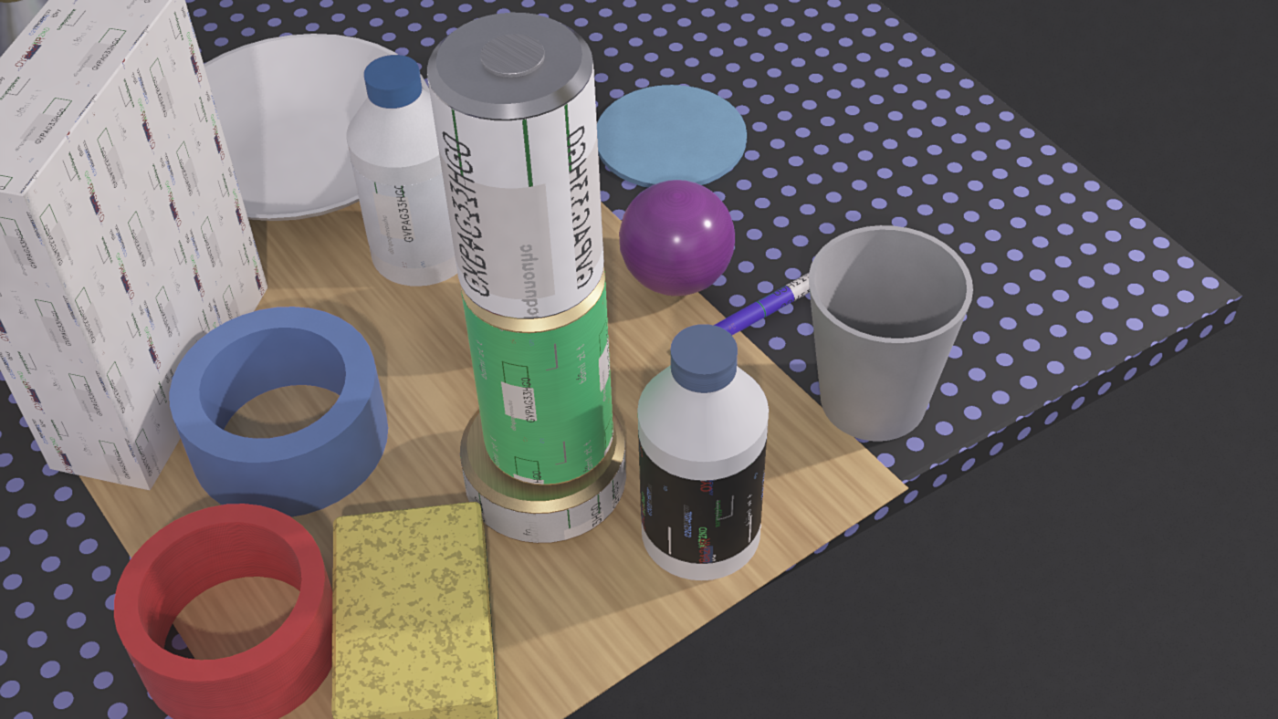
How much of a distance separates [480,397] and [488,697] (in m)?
0.143

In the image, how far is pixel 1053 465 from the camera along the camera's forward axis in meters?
1.576

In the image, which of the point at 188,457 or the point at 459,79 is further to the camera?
the point at 188,457

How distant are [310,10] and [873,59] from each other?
1.300 ft

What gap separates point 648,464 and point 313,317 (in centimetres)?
22.2

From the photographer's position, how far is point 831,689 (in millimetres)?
1416

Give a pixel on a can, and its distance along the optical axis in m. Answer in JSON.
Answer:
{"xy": [519, 168], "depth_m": 0.620}

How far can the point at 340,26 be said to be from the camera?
1093 millimetres

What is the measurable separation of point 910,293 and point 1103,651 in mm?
728

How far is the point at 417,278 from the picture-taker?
3.018 feet

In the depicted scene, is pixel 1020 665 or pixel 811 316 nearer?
pixel 811 316

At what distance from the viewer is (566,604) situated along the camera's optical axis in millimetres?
778

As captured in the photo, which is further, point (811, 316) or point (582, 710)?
point (582, 710)

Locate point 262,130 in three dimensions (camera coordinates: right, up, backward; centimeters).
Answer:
(-24.4, 14.9, -101.4)

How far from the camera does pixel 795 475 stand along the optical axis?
82.8cm

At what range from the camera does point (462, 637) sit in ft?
2.398

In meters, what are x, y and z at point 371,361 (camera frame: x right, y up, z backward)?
(-0.141, -0.001, -0.822)

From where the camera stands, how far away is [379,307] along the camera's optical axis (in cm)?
91.4
